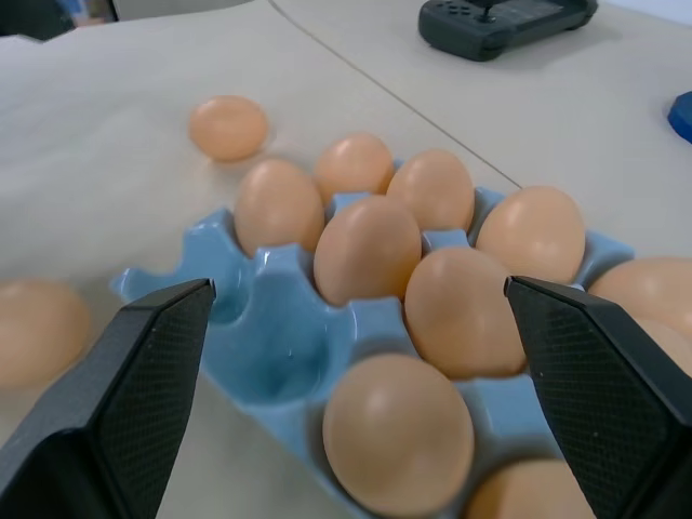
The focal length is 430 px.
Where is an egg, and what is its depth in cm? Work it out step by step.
Position in the image: (397, 427)
Endpoints: (323, 435), (473, 435)
Apparent span = 473 − 323 = 150 px
Actual span ≈ 3.9 cm
Distance from the camera = focal length × actual span ÷ apparent span = 430 × 3.9 ÷ 150 = 11.2 cm
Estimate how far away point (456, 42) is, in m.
0.40
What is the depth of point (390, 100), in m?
0.34
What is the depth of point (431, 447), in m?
0.10
